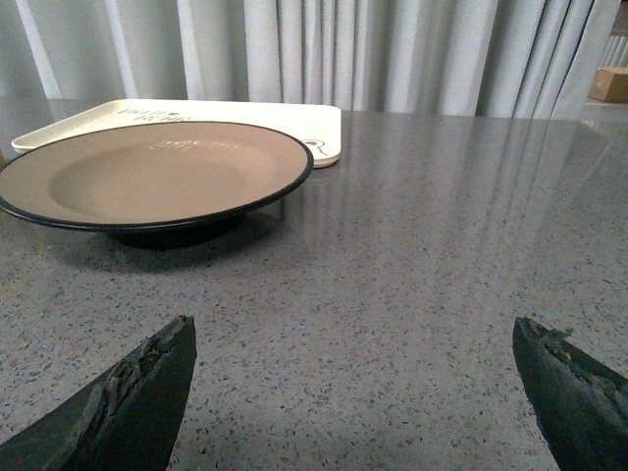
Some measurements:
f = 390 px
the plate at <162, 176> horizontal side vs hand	Left
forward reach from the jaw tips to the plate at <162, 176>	238mm
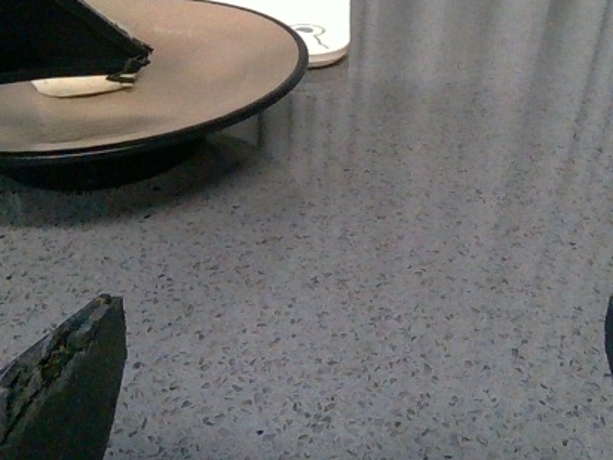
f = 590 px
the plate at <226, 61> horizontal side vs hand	Left
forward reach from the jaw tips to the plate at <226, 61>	244mm
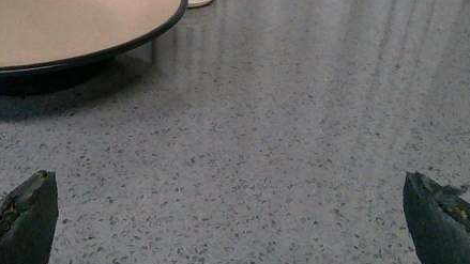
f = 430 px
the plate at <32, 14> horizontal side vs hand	Left
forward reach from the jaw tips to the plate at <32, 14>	241mm
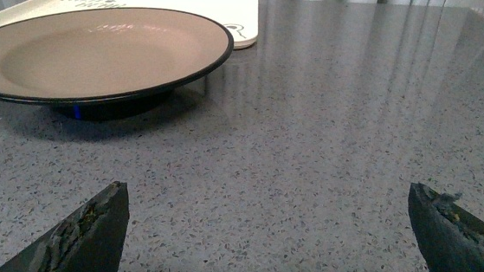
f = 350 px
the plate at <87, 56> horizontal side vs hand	Left
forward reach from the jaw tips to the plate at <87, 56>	234mm
